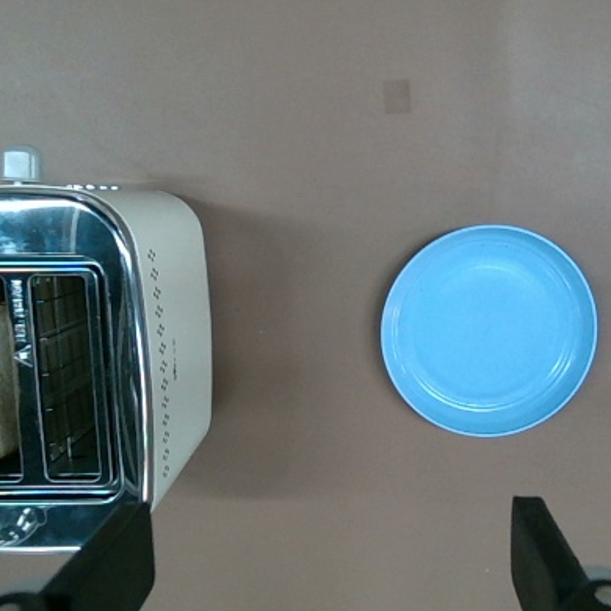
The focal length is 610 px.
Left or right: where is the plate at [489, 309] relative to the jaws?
In this image, the plate at [489, 309] sits on the gripper's right.

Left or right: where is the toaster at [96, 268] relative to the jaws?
In this image, the toaster at [96, 268] sits on the gripper's left.

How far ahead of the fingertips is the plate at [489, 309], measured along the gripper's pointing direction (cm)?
Counting only the direction the gripper points, the plate at [489, 309] is ahead of the jaw tips by 40.4 centimetres.

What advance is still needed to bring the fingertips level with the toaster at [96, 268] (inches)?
Measured along the approach axis, the fingertips are short of the toaster at [96, 268] by 8.7 inches.

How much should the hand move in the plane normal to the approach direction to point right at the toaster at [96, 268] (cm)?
The alignment correction needed for the toaster at [96, 268] in the end effector's frame is 16.6 centimetres to the left and 5.3 centimetres up.

